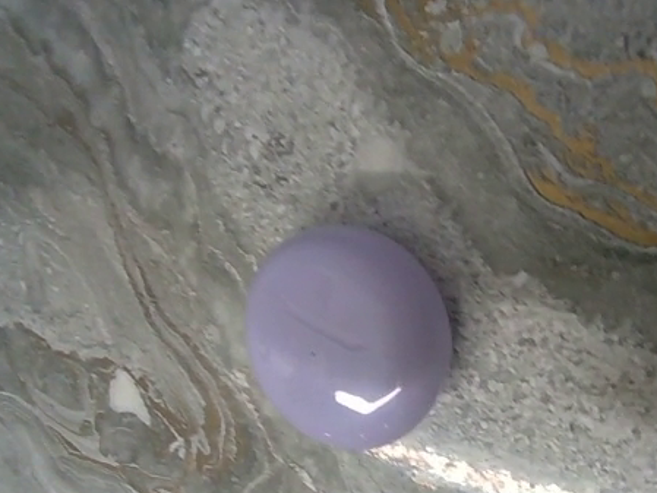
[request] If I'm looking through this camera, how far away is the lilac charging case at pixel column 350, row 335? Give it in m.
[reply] Roughly 0.113 m.
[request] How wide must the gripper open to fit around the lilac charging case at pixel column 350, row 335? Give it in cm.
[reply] Close to 4.5 cm.
